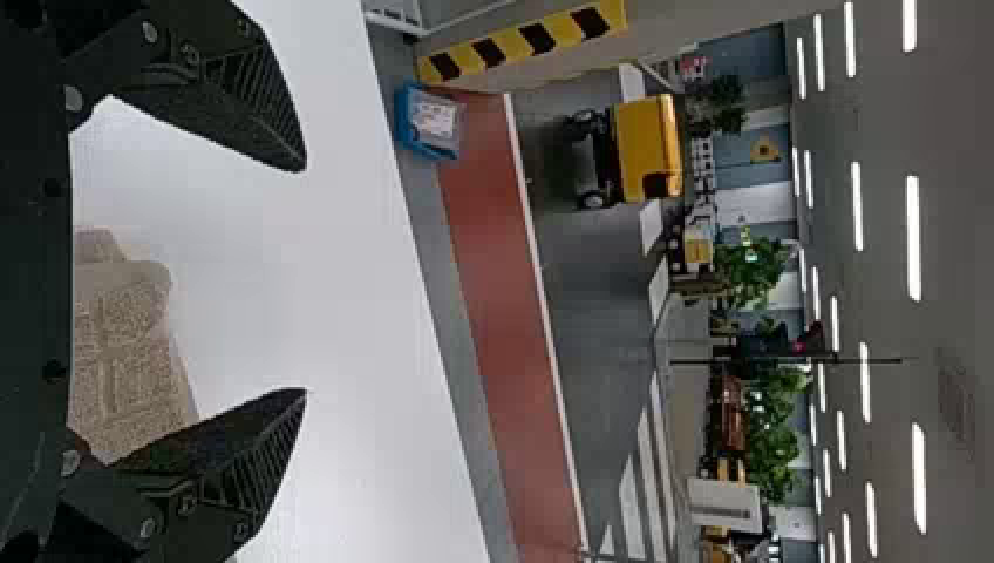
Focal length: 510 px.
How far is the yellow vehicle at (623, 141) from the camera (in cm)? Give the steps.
Actual span: about 69.1 cm
Edges: (618, 107), (634, 202)
Span in the image = sqrt((634 - 618)^2 + (202 - 107)^2) = 96 px
Depth = focal length * actual span / span in the image = 510 * 69.1 / 96 = 367.1 cm
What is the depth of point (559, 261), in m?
3.400
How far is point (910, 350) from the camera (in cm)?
541.0
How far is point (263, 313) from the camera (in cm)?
31.5
